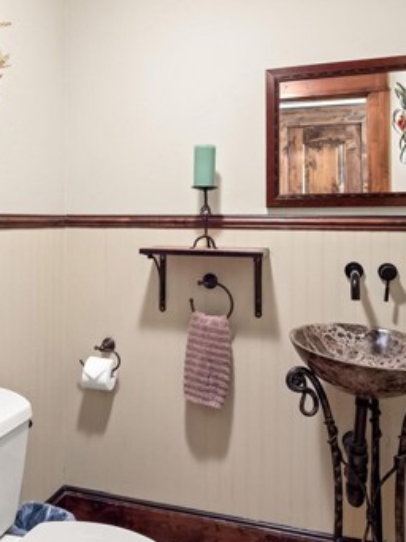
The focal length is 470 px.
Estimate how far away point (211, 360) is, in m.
1.735
